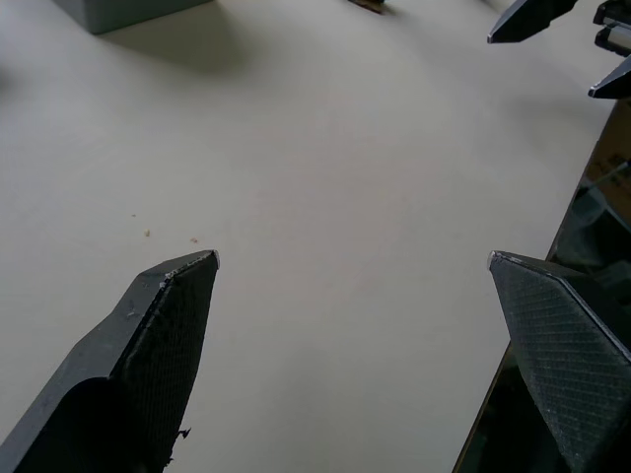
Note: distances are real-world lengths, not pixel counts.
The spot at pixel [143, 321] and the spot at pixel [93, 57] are 19 centimetres apart.
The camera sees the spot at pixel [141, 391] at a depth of 6 centimetres.
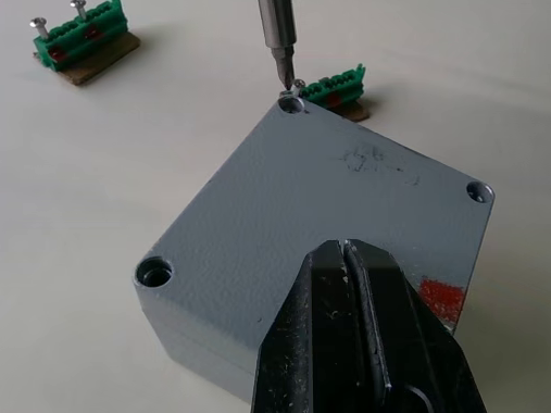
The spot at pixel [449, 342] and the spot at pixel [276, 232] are 5 centimetres apart.
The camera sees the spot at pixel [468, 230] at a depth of 12 centimetres.
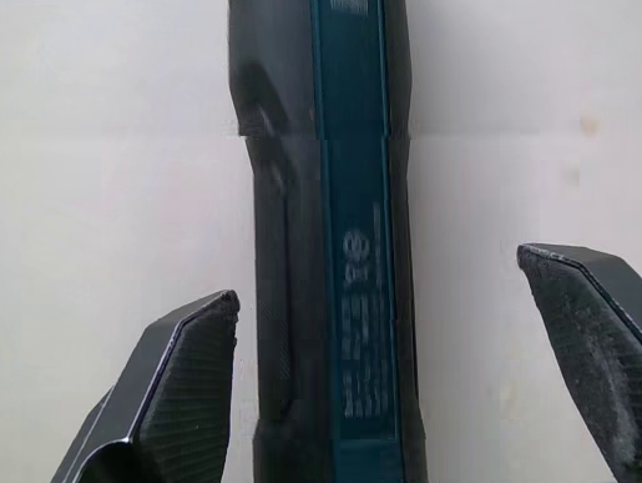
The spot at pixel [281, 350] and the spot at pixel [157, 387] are 4 centimetres apart.
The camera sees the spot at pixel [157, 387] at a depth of 7 centimetres.
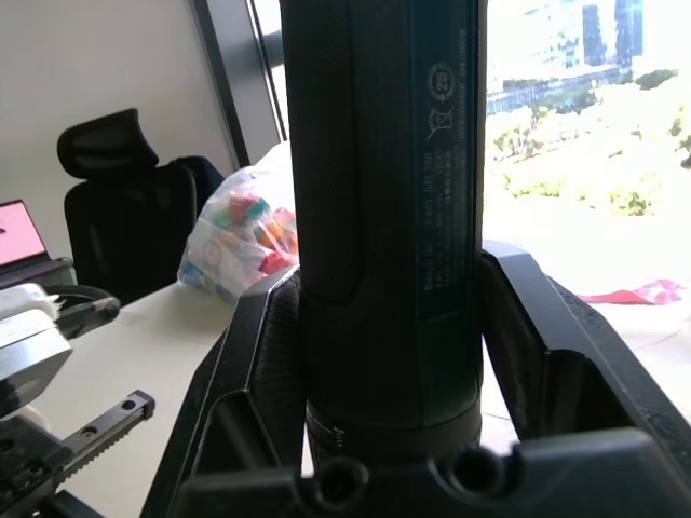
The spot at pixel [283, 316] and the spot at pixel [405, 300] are 2 centimetres apart.
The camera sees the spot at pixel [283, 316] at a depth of 8 centimetres.
